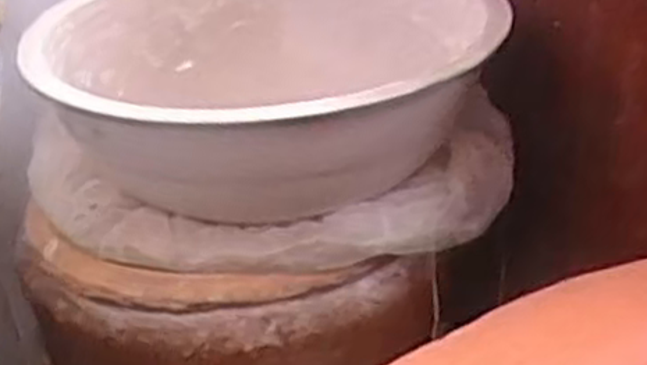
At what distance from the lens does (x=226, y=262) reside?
67.2 centimetres

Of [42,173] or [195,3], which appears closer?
[42,173]

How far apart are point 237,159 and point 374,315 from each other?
172mm

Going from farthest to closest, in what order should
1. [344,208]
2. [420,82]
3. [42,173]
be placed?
[42,173], [344,208], [420,82]

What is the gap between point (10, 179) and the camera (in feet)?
2.62

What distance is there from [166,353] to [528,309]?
39.0 centimetres

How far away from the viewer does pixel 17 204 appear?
798 mm

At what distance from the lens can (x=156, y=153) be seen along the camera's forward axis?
614 millimetres

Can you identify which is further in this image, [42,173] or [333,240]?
[42,173]

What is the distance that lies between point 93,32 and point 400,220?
0.29 meters

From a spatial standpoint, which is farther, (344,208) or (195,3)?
(195,3)

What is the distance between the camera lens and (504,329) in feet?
1.06

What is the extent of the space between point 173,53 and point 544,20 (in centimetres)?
29.5

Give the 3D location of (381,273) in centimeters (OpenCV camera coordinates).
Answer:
(3.9, 6.3, 70.2)

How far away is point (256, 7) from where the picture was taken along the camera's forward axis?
2.799 ft

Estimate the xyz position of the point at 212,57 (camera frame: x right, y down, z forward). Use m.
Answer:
(-0.093, -0.103, 0.837)

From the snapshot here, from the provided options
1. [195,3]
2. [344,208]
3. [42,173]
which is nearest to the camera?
[344,208]

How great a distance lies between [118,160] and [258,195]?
9.2 centimetres

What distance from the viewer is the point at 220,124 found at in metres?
0.58

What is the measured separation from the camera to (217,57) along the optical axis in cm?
85.1

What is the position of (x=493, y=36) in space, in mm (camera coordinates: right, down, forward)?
(111, -96, 688)

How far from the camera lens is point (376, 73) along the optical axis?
32.48 inches
